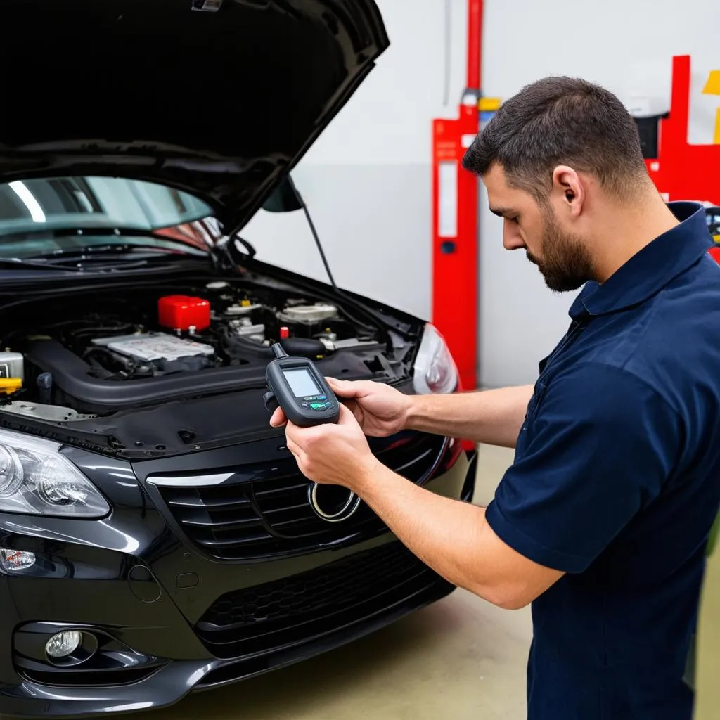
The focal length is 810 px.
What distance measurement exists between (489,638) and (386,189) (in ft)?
9.79

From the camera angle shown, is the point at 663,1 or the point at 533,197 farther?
the point at 663,1

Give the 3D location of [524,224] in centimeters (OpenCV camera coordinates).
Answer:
(23, -19, 116)

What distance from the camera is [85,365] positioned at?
6.64 feet

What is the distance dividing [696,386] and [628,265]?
0.65 feet

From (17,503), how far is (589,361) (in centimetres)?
113

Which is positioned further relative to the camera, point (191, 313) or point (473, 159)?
point (191, 313)

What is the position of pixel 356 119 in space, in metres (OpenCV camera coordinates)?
(-0.02, -1.35, 4.55)

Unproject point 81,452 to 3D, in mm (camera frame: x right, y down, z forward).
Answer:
(-559, 185, 1628)

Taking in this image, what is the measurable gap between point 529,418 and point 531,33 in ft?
11.8

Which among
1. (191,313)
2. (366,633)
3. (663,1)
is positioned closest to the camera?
(366,633)

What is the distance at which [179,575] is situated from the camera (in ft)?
5.33

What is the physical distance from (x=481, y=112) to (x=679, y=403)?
3757mm

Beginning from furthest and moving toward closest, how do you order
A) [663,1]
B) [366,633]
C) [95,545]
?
[663,1]
[366,633]
[95,545]

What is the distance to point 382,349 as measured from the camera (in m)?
2.33

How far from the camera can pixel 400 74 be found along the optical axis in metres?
4.55

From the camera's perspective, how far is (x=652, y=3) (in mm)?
3730

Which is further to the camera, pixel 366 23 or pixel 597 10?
pixel 597 10

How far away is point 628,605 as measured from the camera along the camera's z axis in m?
1.15

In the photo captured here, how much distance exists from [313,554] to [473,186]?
3.15 m

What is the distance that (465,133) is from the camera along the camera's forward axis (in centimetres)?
438

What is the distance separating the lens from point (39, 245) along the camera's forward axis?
2.42m

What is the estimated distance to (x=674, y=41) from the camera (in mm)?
3652
